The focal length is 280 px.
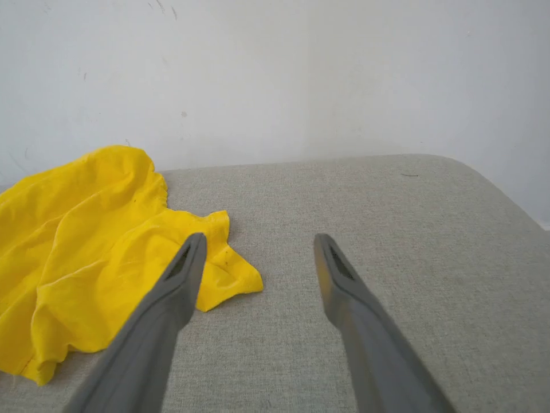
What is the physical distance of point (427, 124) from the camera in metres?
0.52

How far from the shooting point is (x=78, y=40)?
1.373 feet

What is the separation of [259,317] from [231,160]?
39.6 cm

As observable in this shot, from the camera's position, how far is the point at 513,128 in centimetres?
51.8

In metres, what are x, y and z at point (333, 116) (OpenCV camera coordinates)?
(0.102, -0.160, 0.504)

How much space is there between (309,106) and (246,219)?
0.28 meters

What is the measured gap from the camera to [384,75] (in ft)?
1.51

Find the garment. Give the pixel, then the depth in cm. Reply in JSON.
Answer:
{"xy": [39, 252], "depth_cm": 25.9}

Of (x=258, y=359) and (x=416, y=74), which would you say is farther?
(x=416, y=74)

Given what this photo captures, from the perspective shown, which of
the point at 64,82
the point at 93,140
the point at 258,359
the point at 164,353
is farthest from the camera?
the point at 93,140

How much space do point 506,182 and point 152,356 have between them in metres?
0.74

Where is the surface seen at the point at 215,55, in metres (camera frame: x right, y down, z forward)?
(-0.094, -0.238, 0.438)

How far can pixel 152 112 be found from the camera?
49.5 cm

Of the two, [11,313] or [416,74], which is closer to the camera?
[11,313]

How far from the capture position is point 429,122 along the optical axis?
0.51 meters

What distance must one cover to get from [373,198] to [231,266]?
0.19 meters

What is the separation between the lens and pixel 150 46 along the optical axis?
428 millimetres

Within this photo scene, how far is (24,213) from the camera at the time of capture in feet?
0.94
